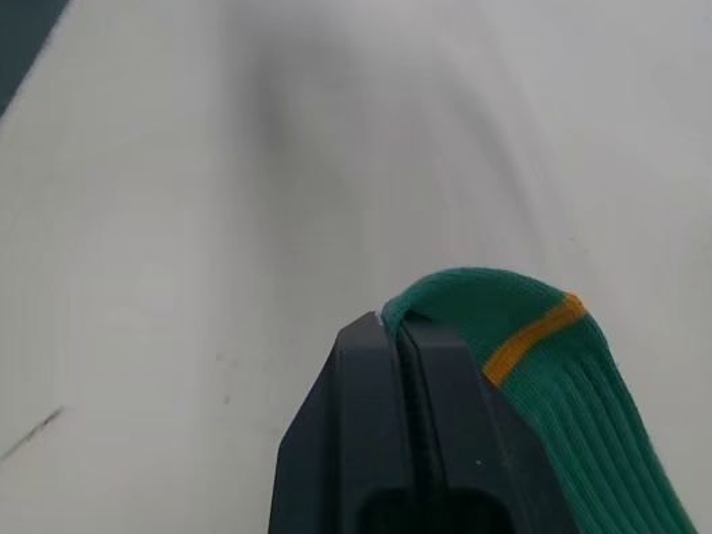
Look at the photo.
Am I right that the spot at <219, 66> is closer to the camera than the spot at <539, 469>, or not?
no
Say the depth of the spot at <250, 250>. (in centimetres)
~15.6 cm
Depth comparison between the spot at <22, 138> and the spot at <187, 429>: which is farther?
the spot at <22, 138>
what depth is the spot at <443, 318> at
(in centimetres)
~10.9 cm
Please estimate how far the spot at <250, 250> lies from the spot at <22, 138>. (in centimetres)
~8.2 cm
the camera and the spot at <366, 43> more than 20 cm apart?
yes
The spot at <366, 43> is how far from the spot at <443, 318>, in centimetres?
~16.8 cm
